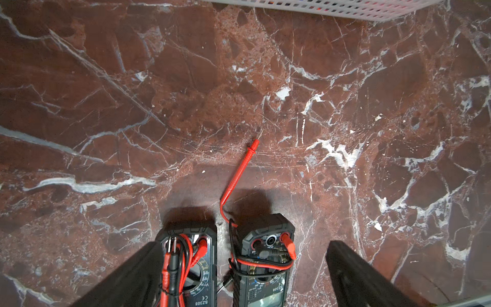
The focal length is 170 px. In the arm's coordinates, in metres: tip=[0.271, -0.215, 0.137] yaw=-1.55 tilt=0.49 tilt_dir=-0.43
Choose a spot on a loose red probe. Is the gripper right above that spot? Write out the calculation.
Loose red probe: at (240, 170)
Going straight down, the gripper lands at: (221, 192)
Error right in the picture ≈ 0.023 m
Error up in the picture ≈ 0.027 m
Picture right, in the arm's axes = (cos(yaw), sin(yaw)) = (cos(-1.55), sin(-1.55)) = (0.021, -1.000)
Picture up, in the arm's axes = (-sin(yaw), cos(yaw)) = (1.000, 0.021)
Move = error right * picture right + error up * picture up = 0.023 * (0.021, -1.000) + 0.027 * (1.000, 0.021) = (0.027, -0.022) m
New position = tip + move = (0.271, -0.215) + (0.027, -0.022) = (0.298, -0.237) m
Distance to move = sqrt(0.027^2 + (-0.022)^2) = 0.035 m
Lined up (within 0.02 m)? 0.035 >= 0.02, so no
